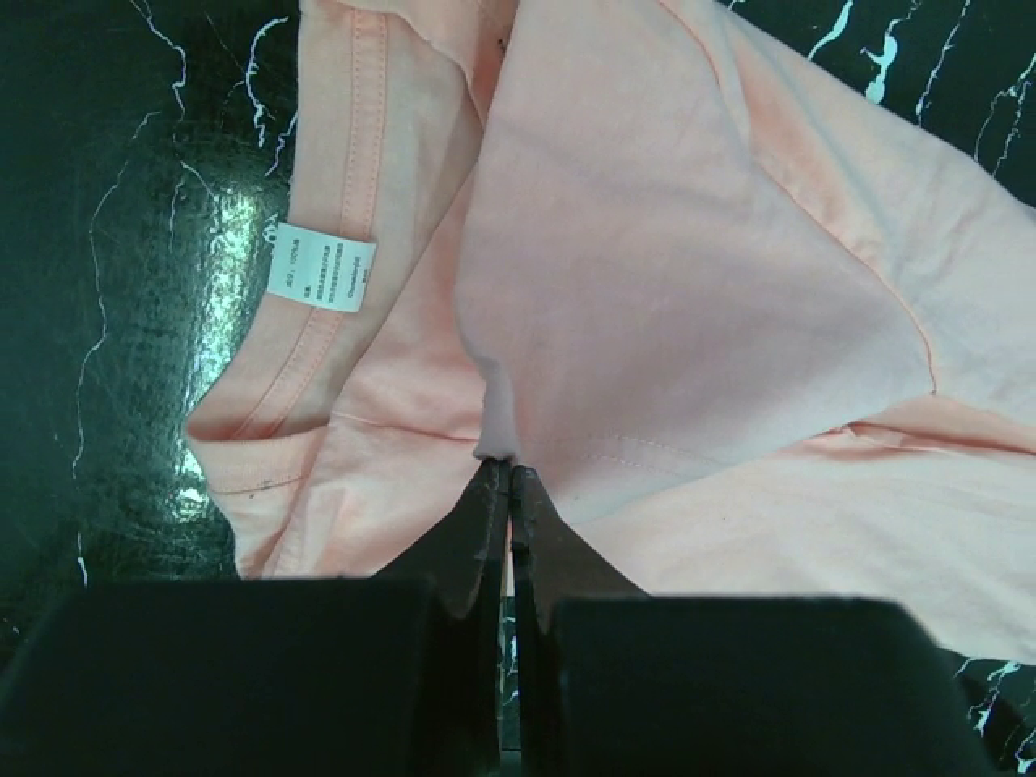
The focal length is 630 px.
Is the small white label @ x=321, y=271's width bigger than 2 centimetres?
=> Yes.
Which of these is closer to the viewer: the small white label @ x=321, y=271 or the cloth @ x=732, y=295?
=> small white label
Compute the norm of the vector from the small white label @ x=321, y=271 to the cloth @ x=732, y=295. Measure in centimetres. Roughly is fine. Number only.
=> 16
